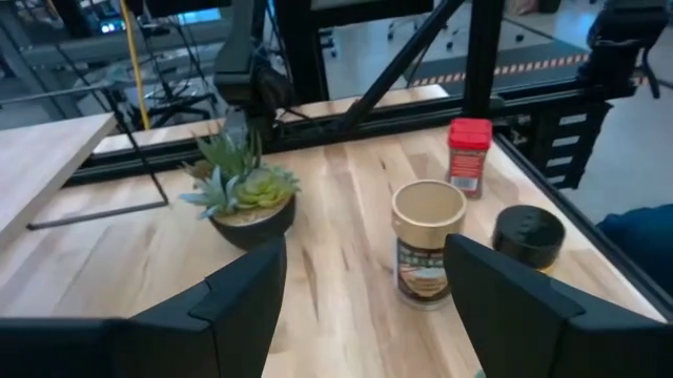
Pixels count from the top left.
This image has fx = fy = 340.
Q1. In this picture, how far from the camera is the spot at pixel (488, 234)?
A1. I'd say 38.4 centimeters.

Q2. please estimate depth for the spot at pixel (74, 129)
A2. Estimated at 38.5 centimeters.

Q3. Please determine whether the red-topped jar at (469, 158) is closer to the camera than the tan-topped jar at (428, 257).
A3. No.

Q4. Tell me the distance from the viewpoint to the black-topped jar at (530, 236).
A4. Its depth is about 23.0 centimeters.

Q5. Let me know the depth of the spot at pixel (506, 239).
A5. Estimated at 23.5 centimeters.

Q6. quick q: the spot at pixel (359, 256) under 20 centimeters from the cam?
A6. No.

